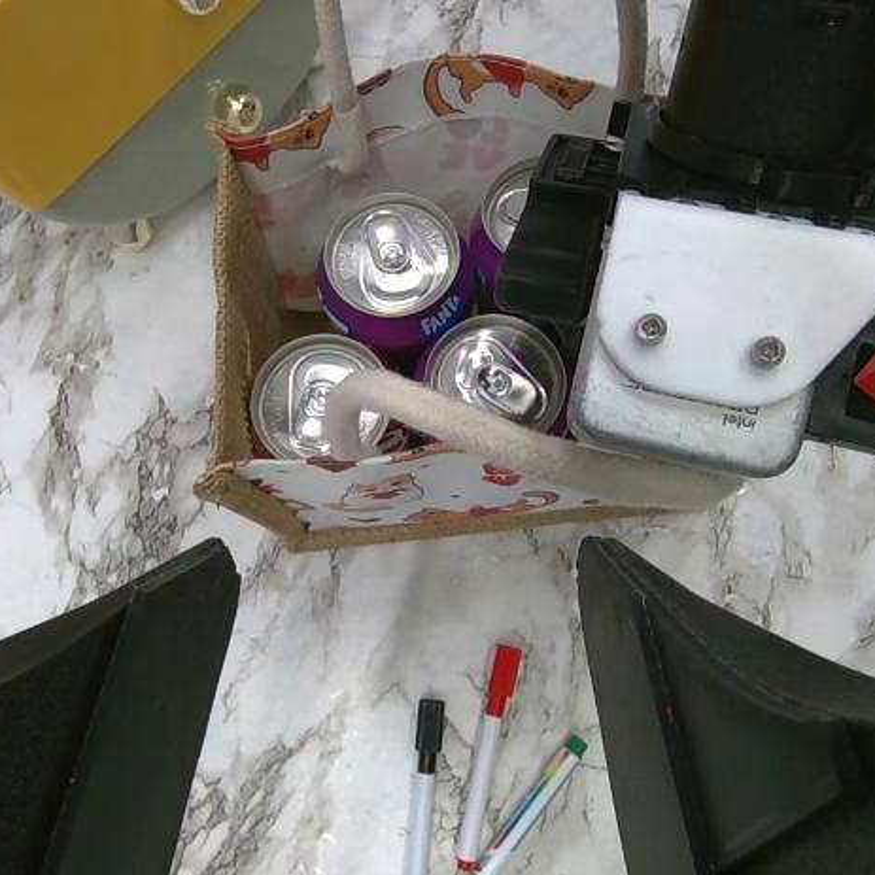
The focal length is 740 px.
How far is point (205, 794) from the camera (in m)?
0.36
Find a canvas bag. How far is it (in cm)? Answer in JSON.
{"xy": [431, 131], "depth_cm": 31.1}
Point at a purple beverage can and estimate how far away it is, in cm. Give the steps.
Position in the image: (394, 274)
Opposite edges: (352, 210), (434, 339)
Size in pixels = sqrt((434 - 352)^2 + (339 - 210)^2) = 153 px
Physical size ≈ 6.1 cm
Distance from the camera = focal length * physical size / size in pixels = 740 * 6.1 / 153 = 29.5 cm
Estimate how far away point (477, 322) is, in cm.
28.6
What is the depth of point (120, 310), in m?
0.41
